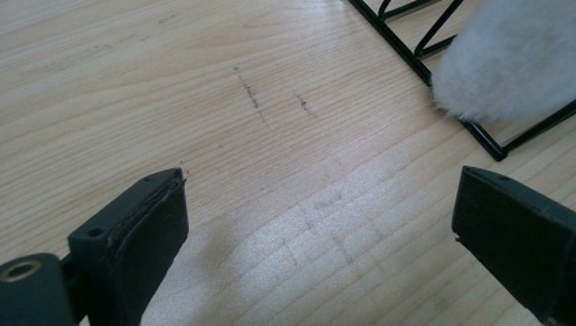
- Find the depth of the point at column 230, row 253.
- I'd estimate 11.8 cm.
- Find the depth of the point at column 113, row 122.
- I'd estimate 14.4 cm.
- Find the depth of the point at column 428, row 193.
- I'd estimate 12.6 cm.
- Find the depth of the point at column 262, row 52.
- I'd estimate 16.0 cm.
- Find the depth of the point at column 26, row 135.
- I'd estimate 14.2 cm.
